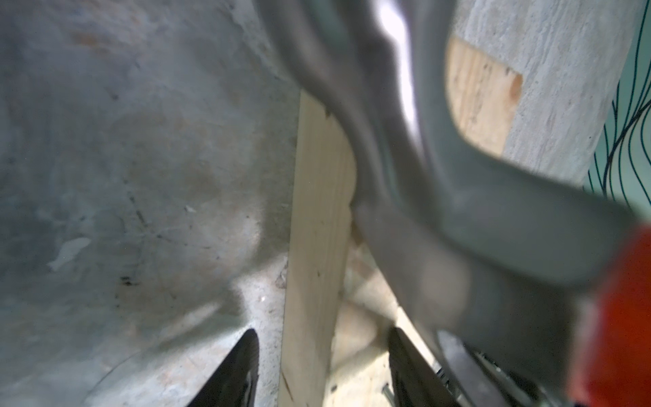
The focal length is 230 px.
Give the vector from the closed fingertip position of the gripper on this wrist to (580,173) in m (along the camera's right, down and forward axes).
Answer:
(0.356, -0.095, 0.217)

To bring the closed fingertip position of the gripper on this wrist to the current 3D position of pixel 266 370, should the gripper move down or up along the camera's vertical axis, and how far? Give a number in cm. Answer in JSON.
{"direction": "down", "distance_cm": 2.5}

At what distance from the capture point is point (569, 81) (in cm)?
19.5

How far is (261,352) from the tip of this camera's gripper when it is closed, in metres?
0.033

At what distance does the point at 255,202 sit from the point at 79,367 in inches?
2.83

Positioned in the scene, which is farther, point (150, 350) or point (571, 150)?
point (571, 150)

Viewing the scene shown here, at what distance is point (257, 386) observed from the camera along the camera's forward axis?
0.371 feet

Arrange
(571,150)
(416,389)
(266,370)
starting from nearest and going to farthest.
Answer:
1. (416,389)
2. (266,370)
3. (571,150)

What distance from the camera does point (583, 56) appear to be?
0.193m

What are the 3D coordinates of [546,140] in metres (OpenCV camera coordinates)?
(0.209, -0.058, 0.211)

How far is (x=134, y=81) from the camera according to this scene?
0.189ft

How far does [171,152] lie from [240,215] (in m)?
0.028

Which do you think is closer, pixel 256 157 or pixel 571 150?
pixel 256 157

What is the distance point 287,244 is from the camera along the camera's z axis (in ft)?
0.310

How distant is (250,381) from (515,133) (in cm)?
22.9

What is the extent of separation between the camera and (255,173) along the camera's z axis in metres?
0.079

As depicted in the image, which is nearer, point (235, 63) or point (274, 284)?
point (235, 63)

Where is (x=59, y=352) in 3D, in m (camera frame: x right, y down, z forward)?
(-0.077, 0.040, 0.067)

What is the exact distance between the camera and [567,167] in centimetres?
27.3

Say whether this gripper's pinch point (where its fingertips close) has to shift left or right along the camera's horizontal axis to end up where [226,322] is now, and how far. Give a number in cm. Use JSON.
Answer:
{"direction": "left", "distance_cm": 3.8}

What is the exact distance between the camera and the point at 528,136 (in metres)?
0.188

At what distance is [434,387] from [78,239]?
0.346 feet

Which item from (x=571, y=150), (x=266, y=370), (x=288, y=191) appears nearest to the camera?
(x=288, y=191)

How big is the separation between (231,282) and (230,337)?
0.084ft

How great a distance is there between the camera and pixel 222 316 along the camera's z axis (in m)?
0.090

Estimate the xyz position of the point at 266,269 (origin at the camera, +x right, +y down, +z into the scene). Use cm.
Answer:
(-2.2, 2.4, 9.3)

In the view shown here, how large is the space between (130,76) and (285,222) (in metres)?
0.060
